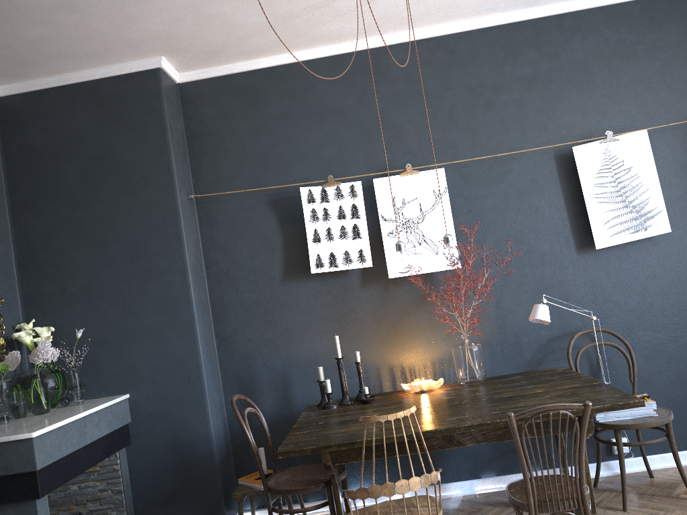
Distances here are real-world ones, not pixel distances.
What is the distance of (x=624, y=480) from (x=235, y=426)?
7.63 feet

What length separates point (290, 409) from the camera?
3.88 metres

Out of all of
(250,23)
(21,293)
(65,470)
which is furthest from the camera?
(21,293)

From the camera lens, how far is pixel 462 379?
3511mm

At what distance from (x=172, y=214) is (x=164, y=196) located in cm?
12

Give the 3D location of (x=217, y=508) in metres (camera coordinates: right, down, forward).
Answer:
(-0.76, 1.46, 3.58)

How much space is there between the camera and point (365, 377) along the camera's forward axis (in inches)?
152

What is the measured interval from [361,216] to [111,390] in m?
1.89

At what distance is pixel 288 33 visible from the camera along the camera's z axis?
3651mm

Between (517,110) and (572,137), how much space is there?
15.4 inches

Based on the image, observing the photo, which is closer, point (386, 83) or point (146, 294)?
point (146, 294)

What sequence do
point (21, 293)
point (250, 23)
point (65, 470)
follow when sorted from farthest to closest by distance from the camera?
point (21, 293) > point (250, 23) > point (65, 470)

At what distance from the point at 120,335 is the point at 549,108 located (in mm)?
3068

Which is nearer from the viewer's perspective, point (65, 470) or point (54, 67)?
point (65, 470)

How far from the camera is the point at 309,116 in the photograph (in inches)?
155

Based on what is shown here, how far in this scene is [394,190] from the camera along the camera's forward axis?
3.79m

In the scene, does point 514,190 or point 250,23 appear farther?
point 514,190

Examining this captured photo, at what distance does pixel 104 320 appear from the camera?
3.68 meters

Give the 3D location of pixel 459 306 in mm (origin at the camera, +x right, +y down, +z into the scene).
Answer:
(749, 256, 3829)

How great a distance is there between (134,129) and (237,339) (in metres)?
1.48

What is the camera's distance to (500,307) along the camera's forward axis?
3812mm

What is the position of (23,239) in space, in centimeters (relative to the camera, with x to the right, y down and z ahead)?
(-201, -17, 373)

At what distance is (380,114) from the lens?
3.91 m
